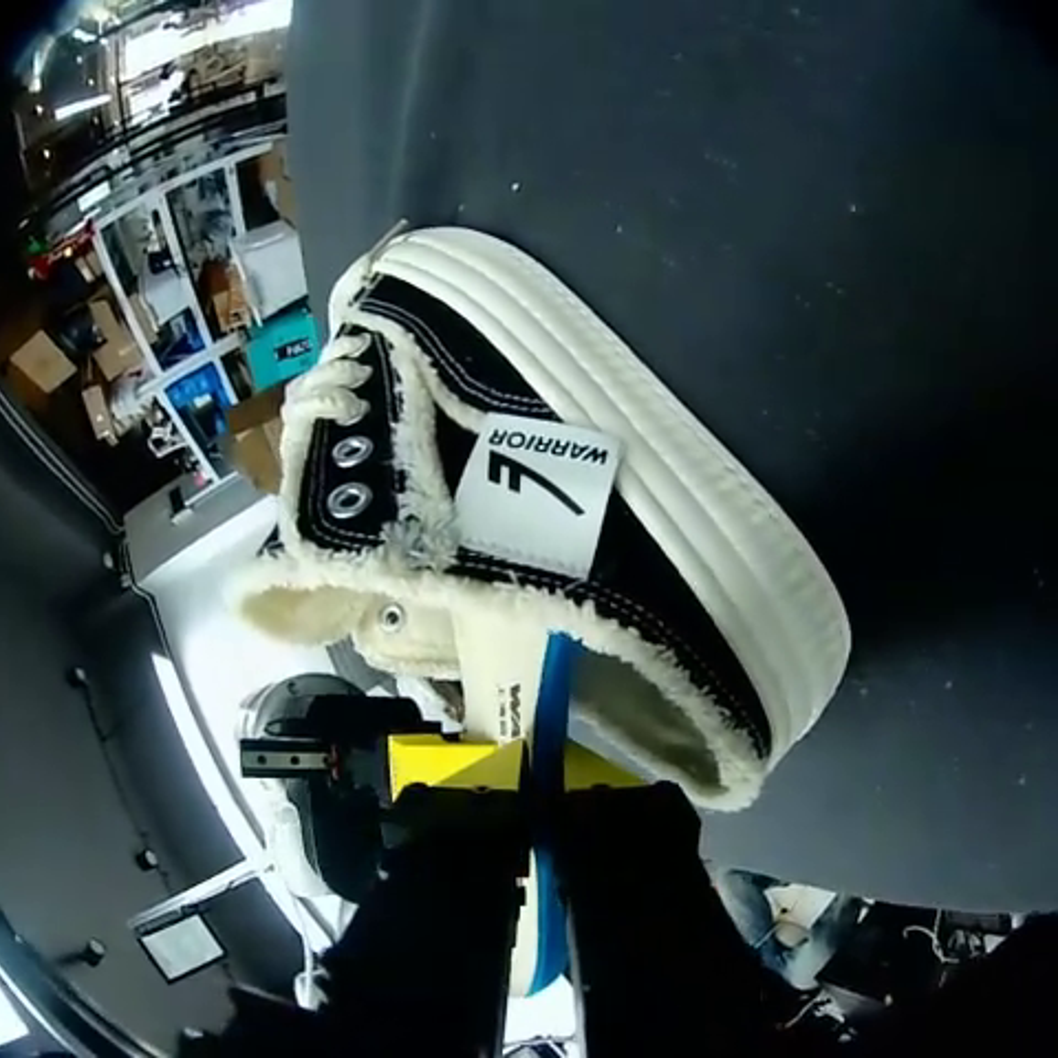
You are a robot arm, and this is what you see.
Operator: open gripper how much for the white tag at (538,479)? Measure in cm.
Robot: About 3.4 cm.
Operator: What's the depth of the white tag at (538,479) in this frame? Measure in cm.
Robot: About 10.5 cm.
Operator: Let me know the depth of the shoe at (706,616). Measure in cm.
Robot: About 9.9 cm.
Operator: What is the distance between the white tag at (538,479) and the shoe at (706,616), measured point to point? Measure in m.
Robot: About 0.049 m.
